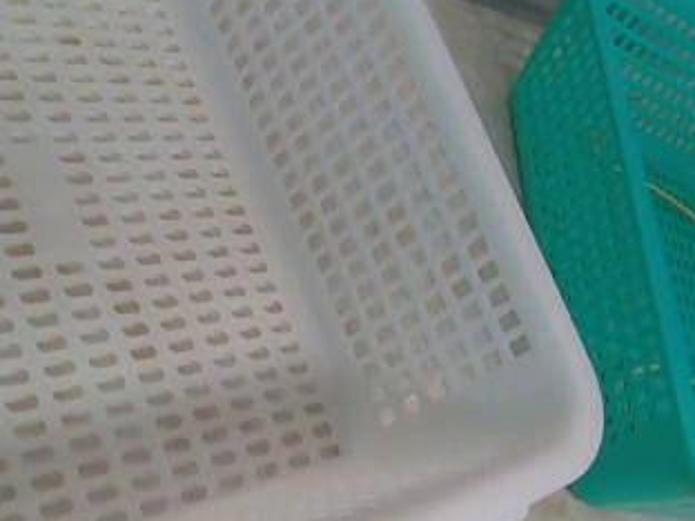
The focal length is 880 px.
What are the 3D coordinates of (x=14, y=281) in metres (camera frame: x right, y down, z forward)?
(-0.117, 0.008, 0.326)

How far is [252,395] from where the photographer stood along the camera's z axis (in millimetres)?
354

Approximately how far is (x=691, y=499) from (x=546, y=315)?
108mm

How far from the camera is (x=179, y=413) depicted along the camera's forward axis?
33.4 centimetres

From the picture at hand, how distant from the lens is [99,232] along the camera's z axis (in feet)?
1.16

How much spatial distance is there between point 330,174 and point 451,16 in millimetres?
237

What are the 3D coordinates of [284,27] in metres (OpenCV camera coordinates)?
(-0.027, -0.102, 0.405)

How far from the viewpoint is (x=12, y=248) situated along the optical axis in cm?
33.2

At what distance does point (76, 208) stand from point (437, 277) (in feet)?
0.47

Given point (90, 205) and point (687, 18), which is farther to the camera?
point (687, 18)

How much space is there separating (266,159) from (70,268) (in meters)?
0.11

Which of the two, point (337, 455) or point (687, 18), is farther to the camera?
point (687, 18)

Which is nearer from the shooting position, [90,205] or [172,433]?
[172,433]

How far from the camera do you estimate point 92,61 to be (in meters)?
0.39

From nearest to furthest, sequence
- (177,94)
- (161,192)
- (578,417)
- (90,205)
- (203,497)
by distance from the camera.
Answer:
(578,417)
(203,497)
(90,205)
(161,192)
(177,94)

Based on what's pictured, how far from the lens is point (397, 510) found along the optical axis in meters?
0.25

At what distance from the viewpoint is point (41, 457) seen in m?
0.30

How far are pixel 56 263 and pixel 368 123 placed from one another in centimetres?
13.4

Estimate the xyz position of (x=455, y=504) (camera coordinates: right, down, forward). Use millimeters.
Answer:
(32, 73, 254)

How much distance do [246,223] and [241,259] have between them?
20mm

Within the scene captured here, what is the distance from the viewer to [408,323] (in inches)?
14.13

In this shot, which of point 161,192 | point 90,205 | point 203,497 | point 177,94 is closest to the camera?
point 203,497

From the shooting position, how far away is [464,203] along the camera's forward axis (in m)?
0.34
